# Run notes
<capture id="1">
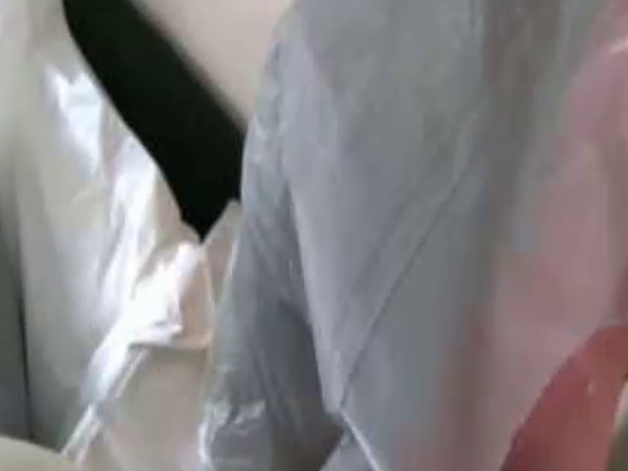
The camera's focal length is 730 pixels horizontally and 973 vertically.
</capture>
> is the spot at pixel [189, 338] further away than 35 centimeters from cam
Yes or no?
yes
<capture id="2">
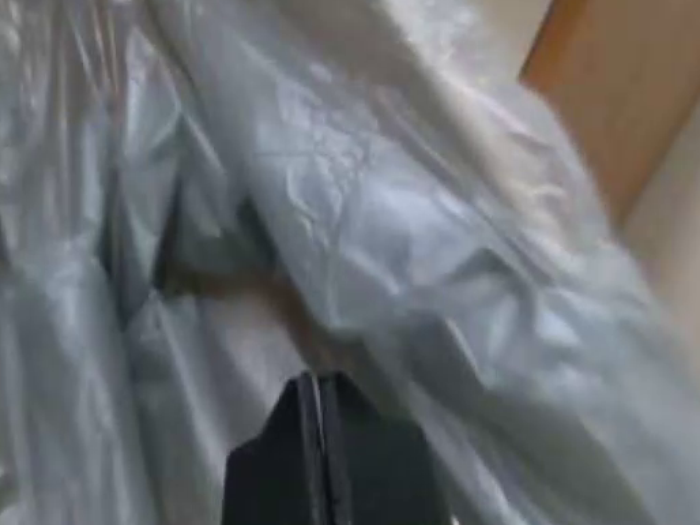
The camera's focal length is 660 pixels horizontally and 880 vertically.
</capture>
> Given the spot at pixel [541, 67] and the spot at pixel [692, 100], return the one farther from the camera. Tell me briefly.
The spot at pixel [692, 100] lies farther out.
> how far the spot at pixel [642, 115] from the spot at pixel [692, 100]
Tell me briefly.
Estimated: 13.0 centimeters.
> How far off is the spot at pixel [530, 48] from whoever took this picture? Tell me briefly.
Its depth is about 30.3 centimeters.
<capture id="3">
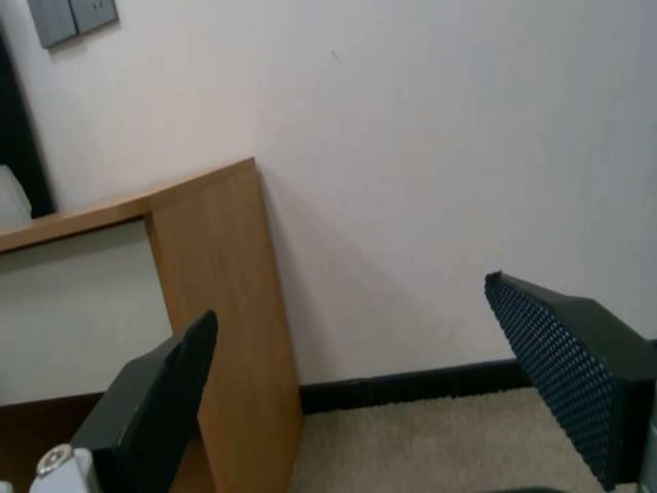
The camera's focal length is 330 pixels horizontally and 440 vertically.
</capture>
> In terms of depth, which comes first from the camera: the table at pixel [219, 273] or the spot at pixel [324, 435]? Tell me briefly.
The table at pixel [219, 273], it seems.
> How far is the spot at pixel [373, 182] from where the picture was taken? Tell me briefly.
That's 62.4 centimeters.
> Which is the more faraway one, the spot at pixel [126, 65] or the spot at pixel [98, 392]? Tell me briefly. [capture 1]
That's the spot at pixel [126, 65].
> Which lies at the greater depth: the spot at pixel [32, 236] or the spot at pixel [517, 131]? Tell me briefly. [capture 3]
My answer is the spot at pixel [517, 131].
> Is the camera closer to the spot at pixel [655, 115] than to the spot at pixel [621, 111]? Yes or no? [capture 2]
no
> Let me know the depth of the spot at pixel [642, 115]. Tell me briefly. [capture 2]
46.1 centimeters, roughly.
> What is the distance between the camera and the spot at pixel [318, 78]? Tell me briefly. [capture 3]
Roughly 59.6 centimeters.
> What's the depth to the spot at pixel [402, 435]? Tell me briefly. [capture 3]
Depth: 64.7 centimeters.
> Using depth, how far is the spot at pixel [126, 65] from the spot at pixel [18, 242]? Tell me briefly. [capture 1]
Looks like 19.5 centimeters.
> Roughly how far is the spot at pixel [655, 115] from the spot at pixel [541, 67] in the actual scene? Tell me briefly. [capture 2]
23.0 centimeters
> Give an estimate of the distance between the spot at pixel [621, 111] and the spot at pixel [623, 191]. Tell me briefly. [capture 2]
Looks like 14.9 centimeters.
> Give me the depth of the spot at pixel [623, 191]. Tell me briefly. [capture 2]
Maybe 55.6 centimeters.
